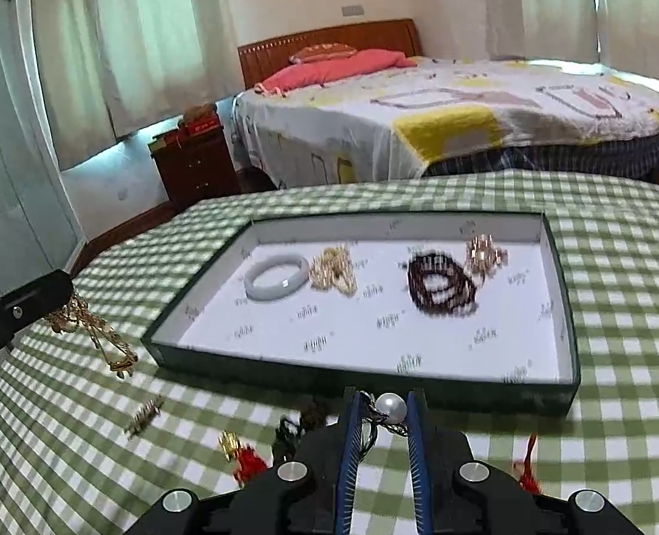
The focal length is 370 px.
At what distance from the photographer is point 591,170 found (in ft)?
2.535

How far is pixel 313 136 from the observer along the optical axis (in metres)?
0.964

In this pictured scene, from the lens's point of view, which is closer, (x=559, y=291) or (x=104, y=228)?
(x=559, y=291)

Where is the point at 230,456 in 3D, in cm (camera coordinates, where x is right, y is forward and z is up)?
(-6.9, 21.9, -12.1)

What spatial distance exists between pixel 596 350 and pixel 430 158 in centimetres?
48.4

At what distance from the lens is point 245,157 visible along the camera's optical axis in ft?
8.125

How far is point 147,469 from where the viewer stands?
0.223 m

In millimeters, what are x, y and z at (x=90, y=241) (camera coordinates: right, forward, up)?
(-1773, 2361, 237)

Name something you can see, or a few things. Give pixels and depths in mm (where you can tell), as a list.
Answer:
- pearl pendant [391, 407]: 117 mm
- gold chain [93, 330]

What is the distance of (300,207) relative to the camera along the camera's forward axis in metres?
0.543

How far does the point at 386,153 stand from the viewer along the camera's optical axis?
0.635 m

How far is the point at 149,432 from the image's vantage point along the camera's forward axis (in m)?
0.252

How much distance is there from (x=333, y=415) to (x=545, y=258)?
23.1 centimetres

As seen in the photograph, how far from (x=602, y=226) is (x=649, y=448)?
0.265 m

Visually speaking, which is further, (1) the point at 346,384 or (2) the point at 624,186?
(2) the point at 624,186

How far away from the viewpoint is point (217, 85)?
7.245ft

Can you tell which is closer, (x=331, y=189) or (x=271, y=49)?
(x=331, y=189)

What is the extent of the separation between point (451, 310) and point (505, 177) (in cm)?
33.8
